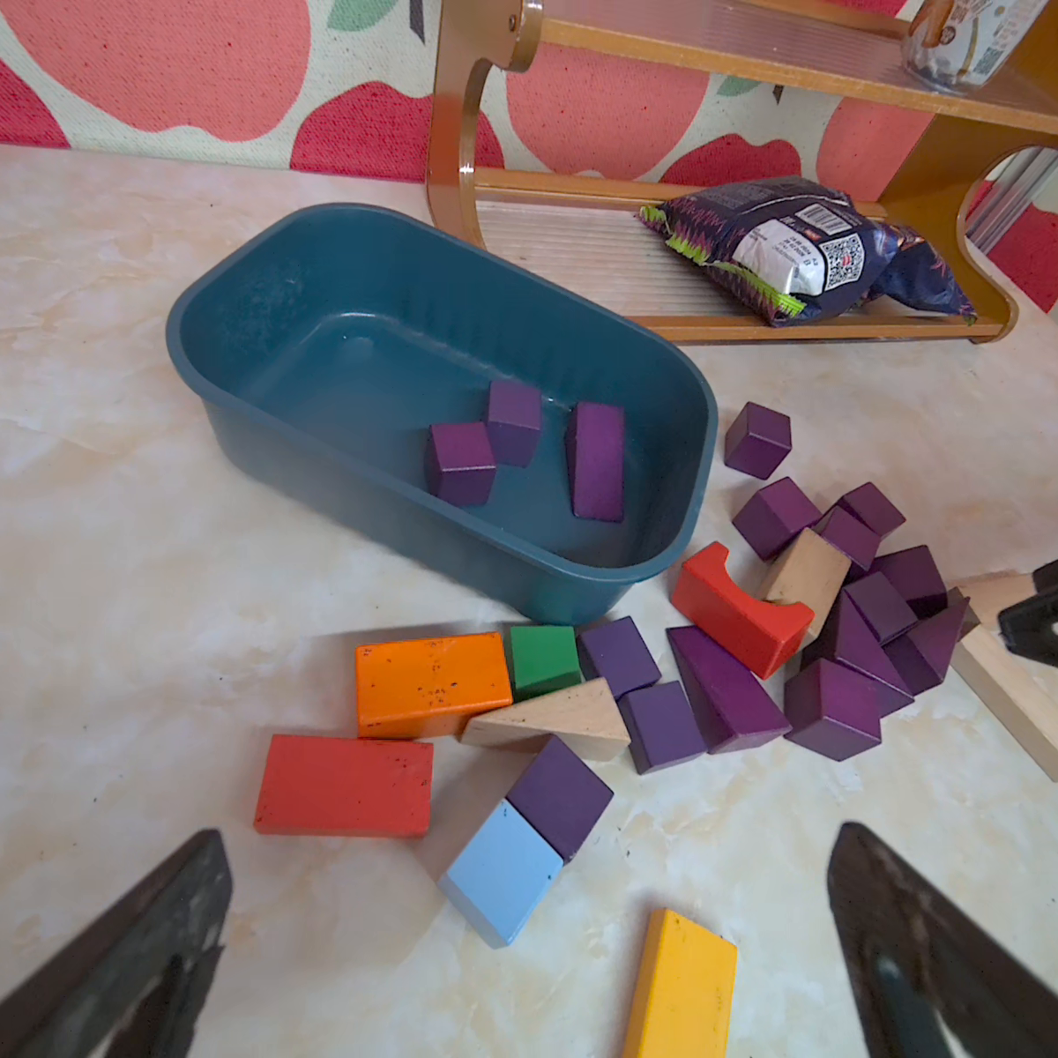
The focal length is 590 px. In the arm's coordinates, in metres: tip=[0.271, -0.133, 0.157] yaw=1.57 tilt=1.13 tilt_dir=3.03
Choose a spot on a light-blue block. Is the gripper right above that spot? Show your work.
Light-blue block: pixel (500, 875)
Spot straight below the gripper: (428, 933)
Error right in the image ≈ 0.019 m
Error up in the image ≈ 0.013 m
Image right, in the arm's axes = (cos(yaw), sin(yaw)) = (cos(1.57), sin(1.57)) = (0.001, 1.000)
Image up, in the arm's axes = (-sin(yaw), cos(yaw)) = (-1.000, 0.001)
Move = error right · image right + error up · image up = 0.019 · (0.001, 1.000) + 0.013 · (-1.000, 0.001) = (-0.013, 0.019) m
Goal = tip + move = (0.271, -0.133) + (-0.013, 0.019) = (0.258, -0.114) m
Distance to move = √((-0.013)² + 0.019²) = 0.023 m
Lined up (within 0.02 m)? 0.023 ≥ 0.02, so no
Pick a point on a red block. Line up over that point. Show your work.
Red block: pixel (341, 787)
Spot straight below the gripper: (428, 933)
Error right in the image ≈ -0.037 m
Error up in the image ≈ 0.039 m
Image right, in the arm's axes = (cos(yaw), sin(yaw)) = (cos(1.57), sin(1.57)) = (0.001, 1.000)
Image up, in the arm's axes = (-sin(yaw), cos(yaw)) = (-1.000, 0.001)
Move = error right · image right + error up · image up = -0.037 · (0.001, 1.000) + 0.039 · (-1.000, 0.001) = (-0.039, -0.037) m
Goal = tip + move = (0.271, -0.133) + (-0.039, -0.037) = (0.232, -0.170) m
Distance to move = √((-0.039)² + (-0.037)²) = 0.054 m
Already lined up (within 0.02 m)? 0.054 ≥ 0.02, so no
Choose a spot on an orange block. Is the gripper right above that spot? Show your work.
Orange block: pixel (429, 685)
Spot straight below the gripper: (428, 933)
Error right in the image ≈ -0.010 m
Error up in the image ≈ 0.072 m
Image right, in the arm's axes = (cos(yaw), sin(yaw)) = (cos(1.57), sin(1.57)) = (0.001, 1.000)
Image up, in the arm's axes = (-sin(yaw), cos(yaw)) = (-1.000, 0.001)
Move = error right · image right + error up · image up = -0.010 · (0.001, 1.000) + 0.072 · (-1.000, 0.001) = (-0.072, -0.010) m
Goal = tip + move = (0.271, -0.133) + (-0.072, -0.010) = (0.199, -0.143) m
Distance to move = √((-0.072)² + (-0.010)²) = 0.073 m
Lined up (within 0.02 m)? 0.073 ≥ 0.02, so no
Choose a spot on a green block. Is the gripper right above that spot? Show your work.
Green block: pixel (541, 644)
Spot straight below the gripper: (428, 933)
Error right in the image ≈ 0.038 m
Error up in the image ≈ 0.100 m
Image right, in the arm's axes = (cos(yaw), sin(yaw)) = (cos(1.57), sin(1.57)) = (0.001, 1.000)
Image up, in the arm's axes = (-sin(yaw), cos(yaw)) = (-1.000, 0.001)
Move = error right · image right + error up · image up = 0.038 · (0.001, 1.000) + 0.100 · (-1.000, 0.001) = (-0.100, 0.038) m
Goal = tip + move = (0.271, -0.133) + (-0.100, 0.038) = (0.171, -0.095) m
Distance to move = √((-0.100)² + 0.038²) = 0.107 m
Lined up (within 0.02 m)? 0.107 ≥ 0.02, so no
